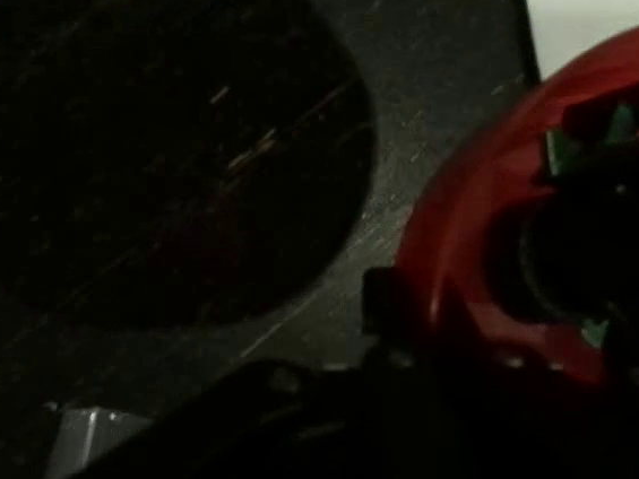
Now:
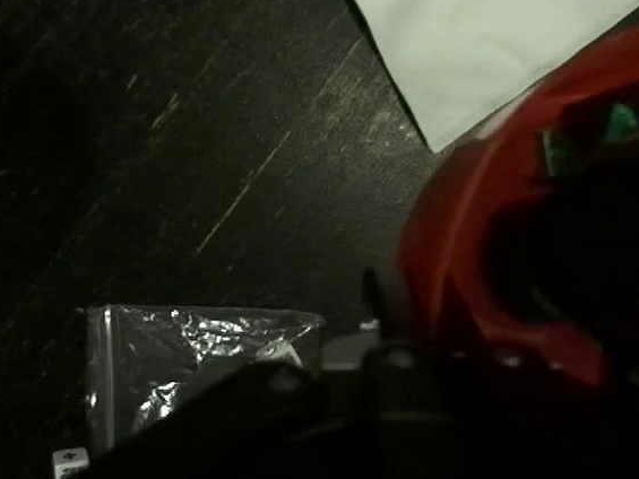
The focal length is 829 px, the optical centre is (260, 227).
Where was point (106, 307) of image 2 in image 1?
[92, 410]
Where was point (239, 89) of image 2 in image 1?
[357, 146]
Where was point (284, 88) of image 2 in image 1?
[414, 160]
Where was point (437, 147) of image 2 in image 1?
hidden
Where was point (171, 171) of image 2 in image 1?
[235, 236]
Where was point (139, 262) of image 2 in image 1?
[155, 355]
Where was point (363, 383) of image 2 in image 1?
on the gripper
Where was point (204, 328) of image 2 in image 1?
hidden
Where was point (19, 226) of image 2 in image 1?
out of view
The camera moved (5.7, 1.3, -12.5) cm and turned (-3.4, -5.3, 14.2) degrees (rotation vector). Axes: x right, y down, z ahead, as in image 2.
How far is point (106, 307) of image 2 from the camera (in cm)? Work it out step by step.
Same point in image 1: (92, 410)
Lens distortion: small
Corrected for the turn = (92, 410) rotated by (3.4, 5.3, -14.2) degrees = (214, 383)
Parallax in x = 214 - 106 = 108 px
Pixels from centre = 214 - 260 = -46 px
Depth = (focal length × move right - pixels from centre × move ahead) / parallax = (829 × 5.7 - (-46) × (-12.5)) / 108 = (4725.3 - 575) / 108 = 4150.3 / 108 = 38.4 cm
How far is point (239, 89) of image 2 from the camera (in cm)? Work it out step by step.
Same point in image 1: (357, 146)
Lens distortion: small
Corrected for the turn = (357, 146) rotated by (3.4, 5.3, -14.2) degrees = (407, 63)
Parallax in x = 407 - 239 = 168 px
Pixels from centre = 407 - 260 = 147 px
Depth = (focal length × move right - pixels from centre × move ahead) / parallax = (829 × 5.7 - 147 × (-12.5)) / 168 = (4725.3 - (-1837.5)) / 168 = 6562.8 / 168 = 39.1 cm
